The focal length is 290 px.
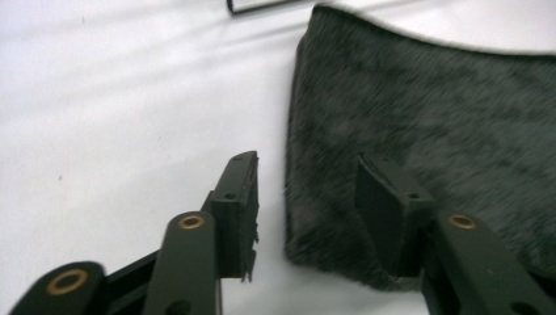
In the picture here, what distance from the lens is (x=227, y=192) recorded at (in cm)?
7.8

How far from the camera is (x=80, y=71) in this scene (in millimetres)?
173

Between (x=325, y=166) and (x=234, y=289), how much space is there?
0.221ft

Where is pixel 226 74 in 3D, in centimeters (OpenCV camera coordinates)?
(-3.3, -5.3, 17.9)

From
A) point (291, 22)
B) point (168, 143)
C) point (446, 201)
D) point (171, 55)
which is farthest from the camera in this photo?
point (291, 22)

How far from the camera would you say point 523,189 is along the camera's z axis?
0.381 feet

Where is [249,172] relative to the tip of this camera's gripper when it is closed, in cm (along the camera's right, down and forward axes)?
(-1.9, -0.3, -2.2)

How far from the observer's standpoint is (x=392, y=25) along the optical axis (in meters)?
0.212

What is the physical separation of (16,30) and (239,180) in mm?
207

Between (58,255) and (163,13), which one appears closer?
(58,255)

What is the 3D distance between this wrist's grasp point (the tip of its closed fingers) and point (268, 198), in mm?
37

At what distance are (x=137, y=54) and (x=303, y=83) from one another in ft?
0.376

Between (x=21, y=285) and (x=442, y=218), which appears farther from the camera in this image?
(x=21, y=285)

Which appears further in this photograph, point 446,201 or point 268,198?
point 268,198

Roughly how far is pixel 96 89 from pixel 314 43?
0.129 m

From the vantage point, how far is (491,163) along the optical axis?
12.4 centimetres

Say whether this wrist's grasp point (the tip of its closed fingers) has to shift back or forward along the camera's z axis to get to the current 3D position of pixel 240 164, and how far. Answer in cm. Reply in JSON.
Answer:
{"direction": "back", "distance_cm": 1.8}

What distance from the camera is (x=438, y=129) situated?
0.439 feet

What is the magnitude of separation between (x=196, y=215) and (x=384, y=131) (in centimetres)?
9.7

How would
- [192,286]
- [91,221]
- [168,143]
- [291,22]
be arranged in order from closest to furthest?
[192,286] < [91,221] < [168,143] < [291,22]

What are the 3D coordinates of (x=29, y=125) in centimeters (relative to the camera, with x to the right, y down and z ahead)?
(-13.5, -1.8, 15.3)

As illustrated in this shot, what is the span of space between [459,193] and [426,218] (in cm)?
5.6

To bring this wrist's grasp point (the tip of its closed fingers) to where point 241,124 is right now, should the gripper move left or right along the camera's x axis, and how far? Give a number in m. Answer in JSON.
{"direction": "left", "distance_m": 0.030}

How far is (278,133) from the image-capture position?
0.532ft

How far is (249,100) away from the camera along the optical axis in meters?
0.171

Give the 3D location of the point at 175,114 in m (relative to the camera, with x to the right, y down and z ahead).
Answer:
(-0.059, -0.025, 0.163)

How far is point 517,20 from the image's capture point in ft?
0.739
